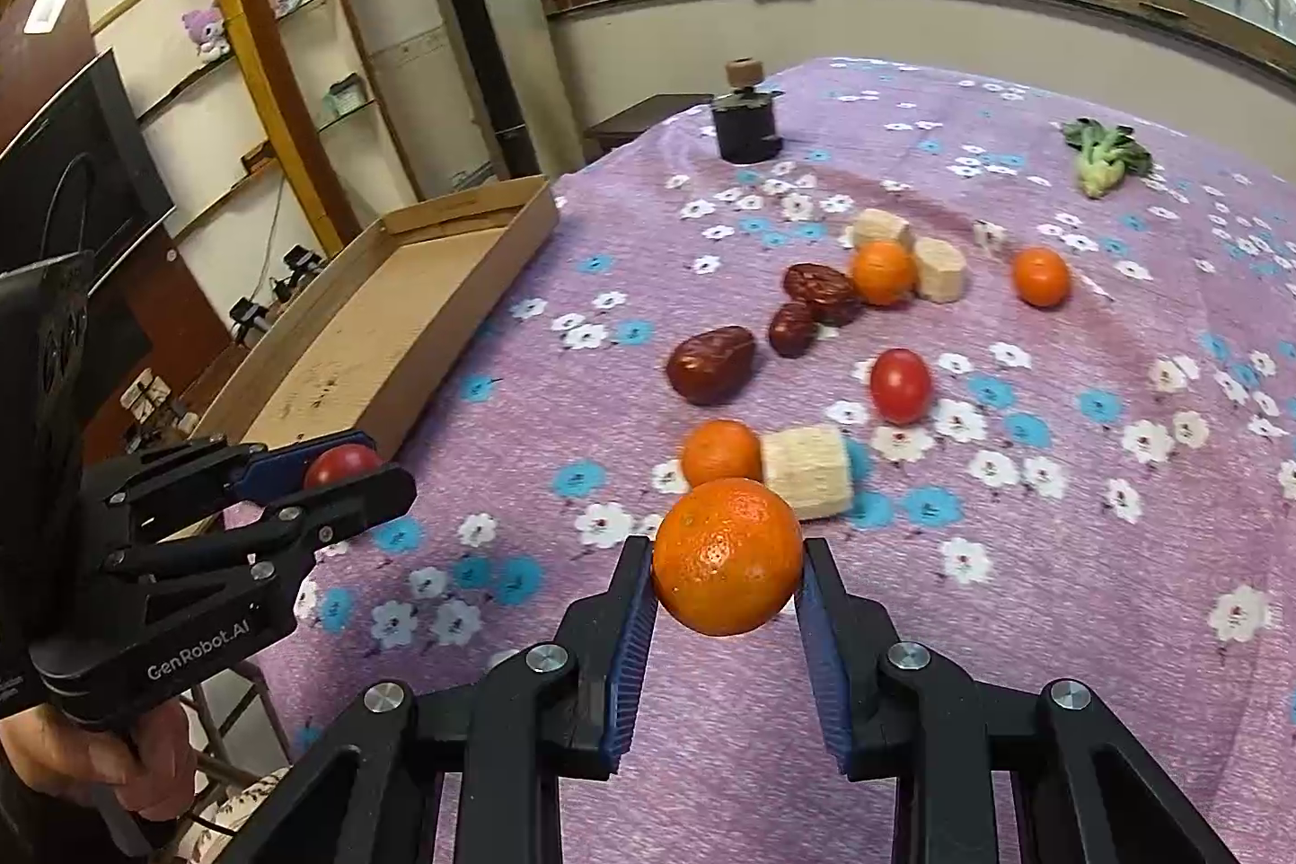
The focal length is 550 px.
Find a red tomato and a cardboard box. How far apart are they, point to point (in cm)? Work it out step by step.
Red tomato: pixel (899, 381), depth ≈ 22.4 cm
Cardboard box: pixel (375, 332), depth ≈ 34.6 cm
Offset in the image plane ≈ 33.2 cm
Depth offset = 34.6 − 22.4 = 12.2 cm
Total distance = √(offset in the image plane² + depth offset²) = √(33.2² + 12.2²) = 35.4 cm
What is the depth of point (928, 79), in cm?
59.5
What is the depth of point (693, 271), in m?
0.35
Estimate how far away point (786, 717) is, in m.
0.16
